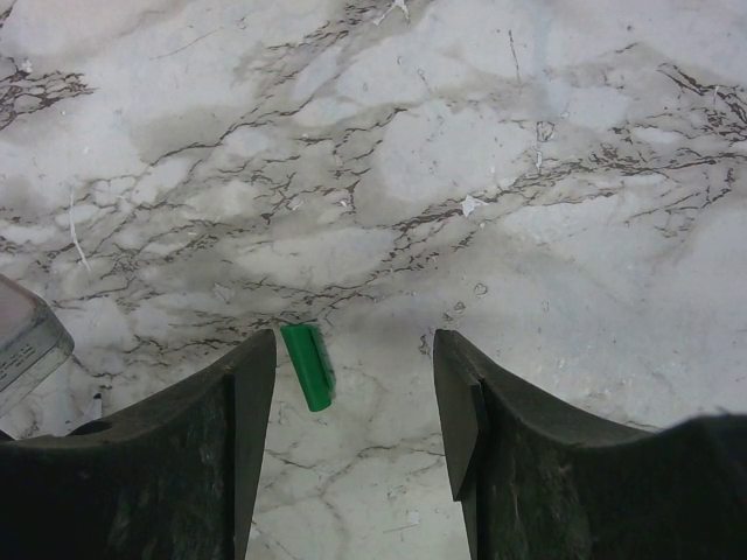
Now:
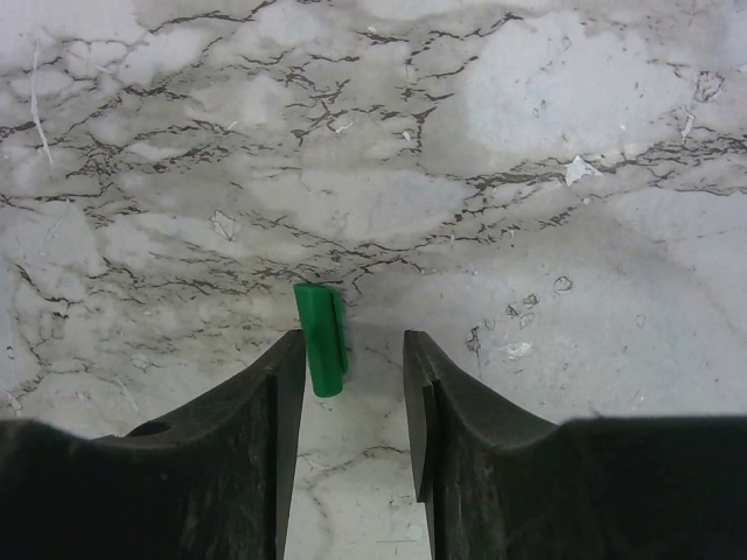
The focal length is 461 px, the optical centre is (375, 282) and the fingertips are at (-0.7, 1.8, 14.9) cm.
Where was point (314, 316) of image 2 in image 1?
[299, 349]
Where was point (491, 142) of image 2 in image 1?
[405, 196]
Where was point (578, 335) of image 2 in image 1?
[501, 326]
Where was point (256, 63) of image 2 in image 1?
[228, 173]
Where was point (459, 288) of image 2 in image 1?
[404, 307]
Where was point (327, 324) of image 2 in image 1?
[310, 354]
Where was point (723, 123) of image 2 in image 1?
[562, 153]
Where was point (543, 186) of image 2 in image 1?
[448, 220]
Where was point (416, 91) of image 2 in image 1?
[343, 171]
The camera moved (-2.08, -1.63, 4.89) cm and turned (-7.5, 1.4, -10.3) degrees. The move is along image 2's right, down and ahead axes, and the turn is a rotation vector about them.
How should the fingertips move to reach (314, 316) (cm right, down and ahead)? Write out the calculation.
Same point in image 1: (299, 349)
Lens distortion: small
Without the rotation = (299, 349) rotated by (7.5, -1.4, 10.3) degrees = (283, 273)
Shift in y = 273 − 316 = -43 px
Pixels from centre = 273 − 282 = -9 px
Depth = (focal length × move down − pixels from centre × move ahead) ÷ shift = (461 × (-1.63) − (-9) × 4.89) ÷ (-43) = (-751.43 − (-44.01)) ÷ (-43) = -707.42 ÷ (-43) = 16.5 cm
Right of the camera = (x − centre x) × depth ÷ focal length = (314 − 375) × 16.5 ÷ 461 = -2.2 cm
Down from the camera = (y − centre y) × depth ÷ focal length = (316 − 282) × 16.5 ÷ 461 = 1.2 cm
From the fingertips = (right, down, depth) − fingertips = (-2.2, 1.2, 16.5) − (-0.7, 1.8, 14.9) = (-1.5, -0.6, 1.6) cm
If I closed now, would that point be between the fingertips? maybe
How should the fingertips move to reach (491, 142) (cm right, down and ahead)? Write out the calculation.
Same point in image 1: (405, 196)
Lens distortion: small
Without the rotation = (405, 196) rotated by (7.5, -1.4, 10.3) degrees = (415, 138)
Shift in x = 415 − 491 = -76 px
Pixels from centre = 415 − 375 = 40 px
Depth = (focal length × move right − pixels from centre × move ahead) ÷ shift = (461 × (-2.08) − 40 × 4.89) ÷ (-76) = (-958.88 − 195.6) ÷ (-76) = -1154.48 ÷ (-76) = 15.2 cm
Right of the camera = (x − centre x) × depth ÷ focal length = (491 − 375) × 15.2 ÷ 461 = 3.8 cm
Down from the camera = (y − centre y) × depth ÷ focal length = (142 − 282) × 15.2 ÷ 461 = -4.6 cm
From the fingertips = (right, down, depth) − fingertips = (3.8, -4.6, 15.2) − (-0.7, 1.8, 14.9) = (4.5, -6.4, 0.3) cm
If I closed now, would that point be between the fingertips? no
